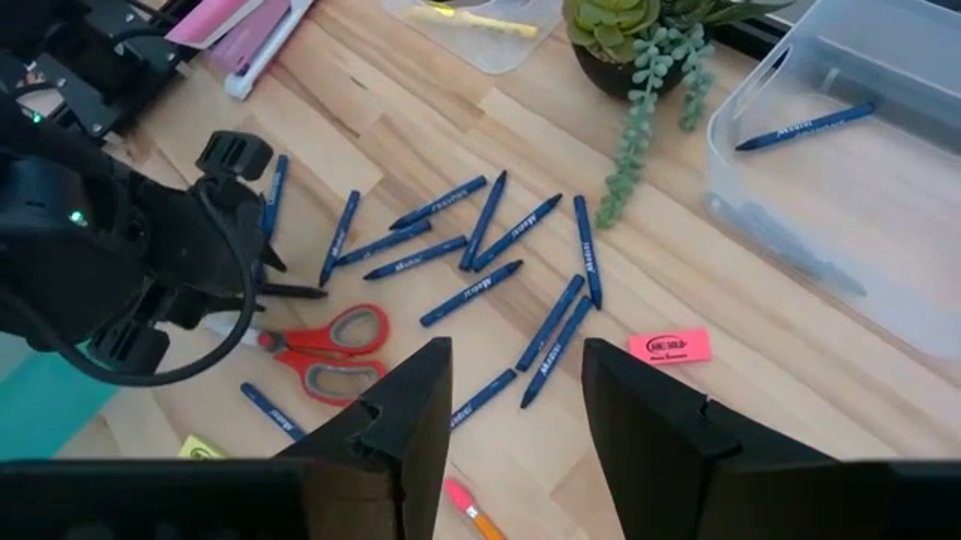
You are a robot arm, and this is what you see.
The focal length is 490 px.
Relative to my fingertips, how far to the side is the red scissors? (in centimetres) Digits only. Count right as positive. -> -13.2
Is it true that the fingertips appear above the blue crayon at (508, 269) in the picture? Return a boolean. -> False
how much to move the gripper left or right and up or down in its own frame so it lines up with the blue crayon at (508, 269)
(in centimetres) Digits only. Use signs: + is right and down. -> 1.3, 6.7
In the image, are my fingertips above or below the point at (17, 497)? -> Above
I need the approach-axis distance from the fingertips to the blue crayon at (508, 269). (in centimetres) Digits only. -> 24.1
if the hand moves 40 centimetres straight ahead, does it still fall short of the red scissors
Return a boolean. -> False
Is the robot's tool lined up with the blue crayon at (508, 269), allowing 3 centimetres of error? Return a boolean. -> False
